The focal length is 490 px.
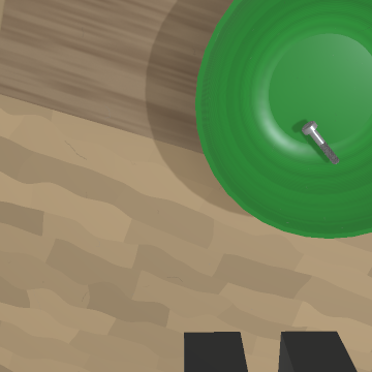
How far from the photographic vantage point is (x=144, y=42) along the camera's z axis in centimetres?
29.6

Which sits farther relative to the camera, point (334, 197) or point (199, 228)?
point (199, 228)

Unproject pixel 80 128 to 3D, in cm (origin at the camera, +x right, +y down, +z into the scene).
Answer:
(-6.8, -3.7, 31.6)

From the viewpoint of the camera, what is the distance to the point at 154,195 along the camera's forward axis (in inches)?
13.05

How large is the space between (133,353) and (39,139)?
6.96 inches

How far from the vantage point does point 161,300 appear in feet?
1.179

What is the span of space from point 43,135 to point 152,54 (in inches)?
3.42

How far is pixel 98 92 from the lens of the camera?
306 mm

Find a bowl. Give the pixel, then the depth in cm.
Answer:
[361,99], 30.5 cm

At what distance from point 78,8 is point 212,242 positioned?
0.173 metres

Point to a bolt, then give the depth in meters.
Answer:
(320, 141), 0.304 meters

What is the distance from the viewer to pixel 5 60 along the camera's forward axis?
0.983 ft

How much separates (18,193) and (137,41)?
0.419 feet

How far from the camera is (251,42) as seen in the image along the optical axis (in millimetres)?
283

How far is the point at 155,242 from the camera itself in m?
0.343

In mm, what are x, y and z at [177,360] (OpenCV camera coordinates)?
(-7, 133, 378)

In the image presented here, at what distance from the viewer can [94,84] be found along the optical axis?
305mm
